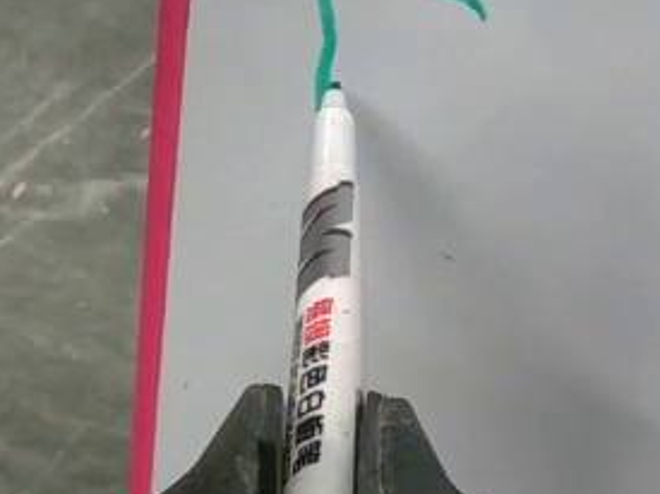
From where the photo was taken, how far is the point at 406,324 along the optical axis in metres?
0.255

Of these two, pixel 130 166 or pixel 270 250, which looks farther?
pixel 130 166

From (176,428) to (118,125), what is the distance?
0.568ft

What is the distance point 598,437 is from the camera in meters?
0.279

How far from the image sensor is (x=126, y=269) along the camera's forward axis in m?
0.396

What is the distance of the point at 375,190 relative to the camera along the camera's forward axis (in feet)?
0.766

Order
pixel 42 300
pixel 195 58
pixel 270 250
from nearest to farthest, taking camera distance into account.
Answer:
pixel 195 58
pixel 270 250
pixel 42 300

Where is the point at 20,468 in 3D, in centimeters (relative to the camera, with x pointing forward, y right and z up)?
(36.9, -10.9, -7.8)

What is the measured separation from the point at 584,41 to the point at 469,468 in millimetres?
126

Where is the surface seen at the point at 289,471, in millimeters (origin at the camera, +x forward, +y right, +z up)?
(126, -5, -27)

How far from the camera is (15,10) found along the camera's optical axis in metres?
0.421

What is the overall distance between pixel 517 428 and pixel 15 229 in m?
0.212

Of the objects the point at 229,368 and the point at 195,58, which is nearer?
the point at 195,58

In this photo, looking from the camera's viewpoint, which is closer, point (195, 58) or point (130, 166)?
point (195, 58)

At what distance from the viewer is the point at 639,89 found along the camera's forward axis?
220 mm

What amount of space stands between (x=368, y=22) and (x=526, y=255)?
69 mm

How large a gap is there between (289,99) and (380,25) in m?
0.025

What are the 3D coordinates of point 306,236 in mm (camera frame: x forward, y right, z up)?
(165, -4, 2)

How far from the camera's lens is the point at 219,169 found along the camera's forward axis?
0.754 feet

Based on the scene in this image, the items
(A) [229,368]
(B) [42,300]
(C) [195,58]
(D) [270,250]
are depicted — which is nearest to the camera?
(C) [195,58]

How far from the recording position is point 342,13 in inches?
8.28

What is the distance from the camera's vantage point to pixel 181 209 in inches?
9.27
